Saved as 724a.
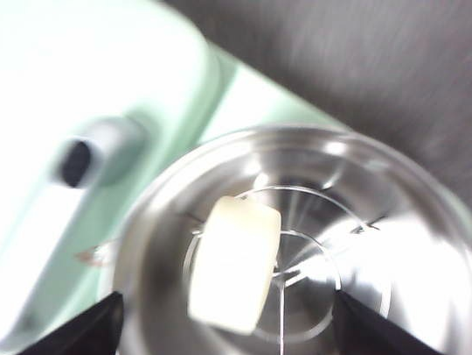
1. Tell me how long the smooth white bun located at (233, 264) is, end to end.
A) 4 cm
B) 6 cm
B) 6 cm
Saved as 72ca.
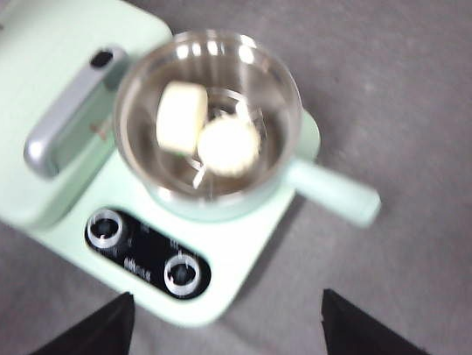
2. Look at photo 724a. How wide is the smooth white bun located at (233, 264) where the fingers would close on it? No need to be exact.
4 cm
